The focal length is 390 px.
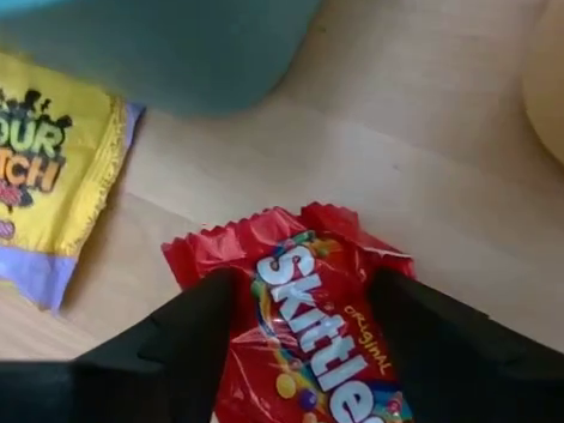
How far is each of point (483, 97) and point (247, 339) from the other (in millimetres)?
76

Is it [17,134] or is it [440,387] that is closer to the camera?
[440,387]

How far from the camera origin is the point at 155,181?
0.316 feet

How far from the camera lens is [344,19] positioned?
0.09m

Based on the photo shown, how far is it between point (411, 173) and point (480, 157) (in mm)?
15

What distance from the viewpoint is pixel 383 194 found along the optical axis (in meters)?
0.09

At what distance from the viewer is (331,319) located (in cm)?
8.5

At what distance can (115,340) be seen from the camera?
63 millimetres

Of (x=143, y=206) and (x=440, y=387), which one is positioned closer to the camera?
(x=440, y=387)

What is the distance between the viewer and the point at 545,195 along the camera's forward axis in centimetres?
8.5

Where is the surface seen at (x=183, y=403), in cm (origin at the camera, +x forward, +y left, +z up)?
(6.4, 1.6, -3.2)

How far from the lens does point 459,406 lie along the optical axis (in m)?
0.07

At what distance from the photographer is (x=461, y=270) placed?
0.09 meters

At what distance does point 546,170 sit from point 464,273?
0.03 m

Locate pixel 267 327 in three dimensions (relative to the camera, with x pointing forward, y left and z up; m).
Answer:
(0.086, 0.003, -0.026)

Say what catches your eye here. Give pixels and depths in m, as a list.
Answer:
- red packet [310, 319]: 0.085 m

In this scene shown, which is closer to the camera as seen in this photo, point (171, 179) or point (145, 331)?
point (145, 331)
